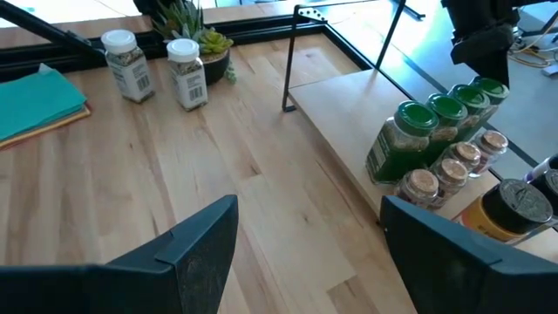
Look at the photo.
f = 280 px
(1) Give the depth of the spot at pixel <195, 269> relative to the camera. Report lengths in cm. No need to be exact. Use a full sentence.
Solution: From where the picture was taken, the spot at pixel <195, 269> is about 7 cm away.
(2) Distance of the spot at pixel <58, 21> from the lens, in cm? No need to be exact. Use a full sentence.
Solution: The distance from the camera to the spot at pixel <58, 21> is 62 cm.
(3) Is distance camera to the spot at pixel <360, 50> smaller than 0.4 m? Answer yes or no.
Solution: no
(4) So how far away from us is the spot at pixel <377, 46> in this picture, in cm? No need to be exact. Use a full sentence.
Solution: In camera coordinates, the spot at pixel <377, 46> has a depth of 67 cm.
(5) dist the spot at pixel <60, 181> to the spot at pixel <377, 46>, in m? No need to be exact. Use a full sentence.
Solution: As the crow flies, the spot at pixel <60, 181> to the spot at pixel <377, 46> is 0.67 m.
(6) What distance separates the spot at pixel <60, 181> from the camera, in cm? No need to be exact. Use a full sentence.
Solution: The range from the camera to the spot at pixel <60, 181> is 37 cm.
